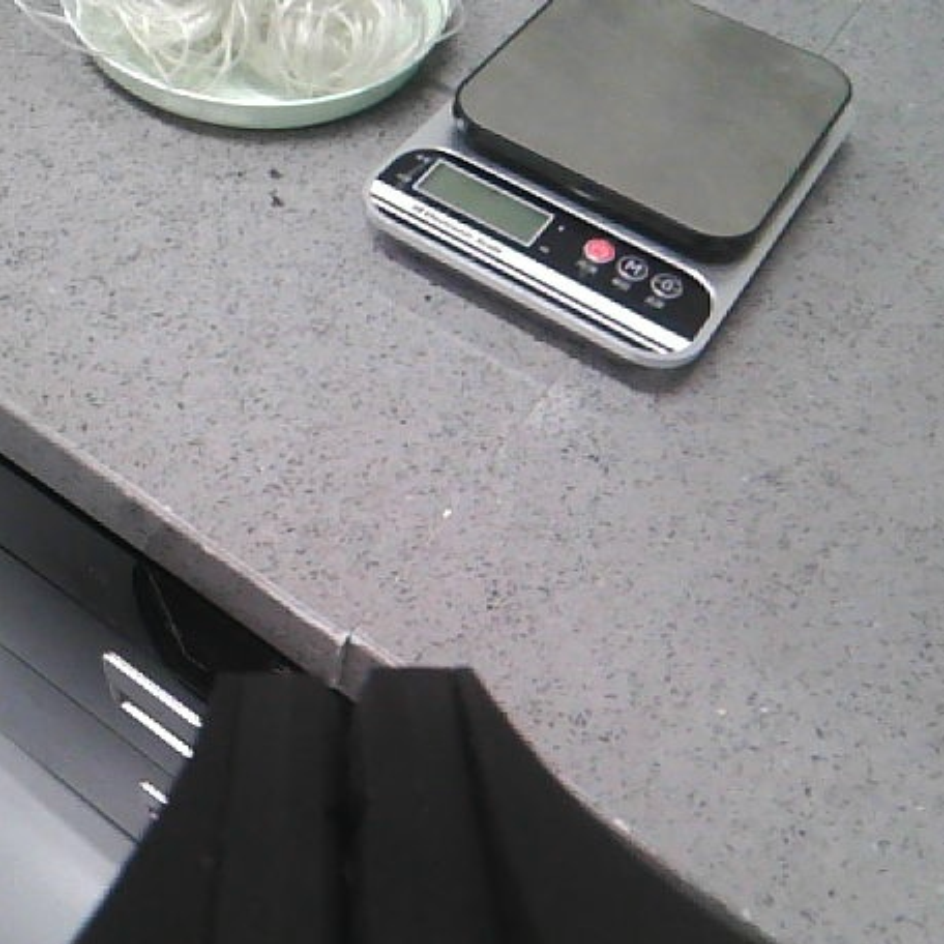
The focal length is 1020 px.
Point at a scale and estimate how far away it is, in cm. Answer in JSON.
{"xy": [622, 164], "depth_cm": 40.9}
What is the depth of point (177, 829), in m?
0.08
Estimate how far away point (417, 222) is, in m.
0.40
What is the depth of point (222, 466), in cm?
35.8
